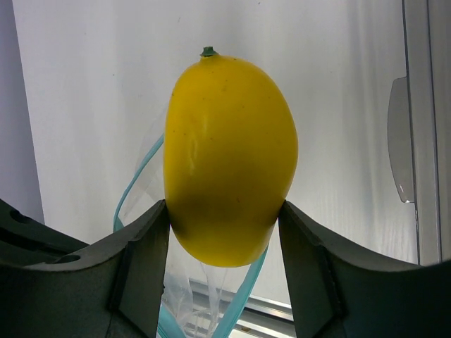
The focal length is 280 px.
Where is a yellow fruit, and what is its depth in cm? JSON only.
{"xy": [230, 146], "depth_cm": 10.8}
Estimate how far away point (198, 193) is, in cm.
11.7
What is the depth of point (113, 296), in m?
0.07
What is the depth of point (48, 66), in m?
0.57
